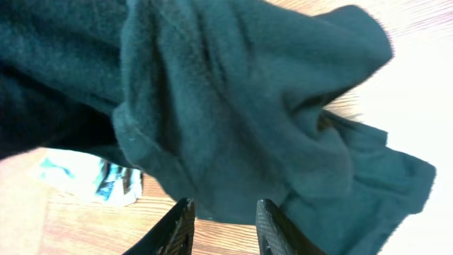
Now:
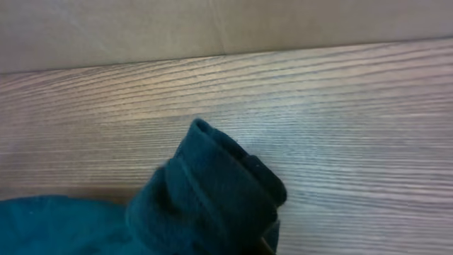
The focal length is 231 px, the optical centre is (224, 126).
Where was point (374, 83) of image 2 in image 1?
out of view
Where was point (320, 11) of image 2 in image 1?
out of view
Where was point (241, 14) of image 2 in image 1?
out of view
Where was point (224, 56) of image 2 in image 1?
out of view
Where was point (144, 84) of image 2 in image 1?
out of view
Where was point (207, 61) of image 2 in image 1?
out of view
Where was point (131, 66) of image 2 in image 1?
out of view
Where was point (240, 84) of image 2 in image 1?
out of view
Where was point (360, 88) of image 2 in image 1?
out of view
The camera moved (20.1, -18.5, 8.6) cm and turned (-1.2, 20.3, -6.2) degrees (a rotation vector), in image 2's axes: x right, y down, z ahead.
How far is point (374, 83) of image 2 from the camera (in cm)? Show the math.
In image 1: out of view, so can't triangulate
Depth by eye ~ 24.4 cm
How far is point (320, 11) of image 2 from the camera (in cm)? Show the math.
In image 1: out of view, so can't triangulate
Depth by eye ~ 21.5 cm
